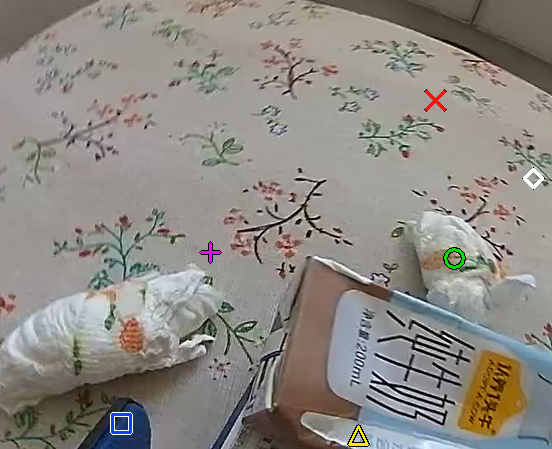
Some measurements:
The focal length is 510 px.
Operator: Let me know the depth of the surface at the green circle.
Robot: approx. 7.8 in
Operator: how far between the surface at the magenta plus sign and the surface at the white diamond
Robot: approx. 7.4 in
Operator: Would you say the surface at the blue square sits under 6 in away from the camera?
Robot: yes
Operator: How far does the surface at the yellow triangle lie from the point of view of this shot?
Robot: approx. 5.3 in
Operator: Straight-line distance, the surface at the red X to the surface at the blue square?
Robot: approx. 10.3 in
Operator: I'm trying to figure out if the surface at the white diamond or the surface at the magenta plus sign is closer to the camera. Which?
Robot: the surface at the magenta plus sign
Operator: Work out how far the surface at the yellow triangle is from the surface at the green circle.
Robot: approx. 3.7 in
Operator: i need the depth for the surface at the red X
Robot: approx. 11.5 in
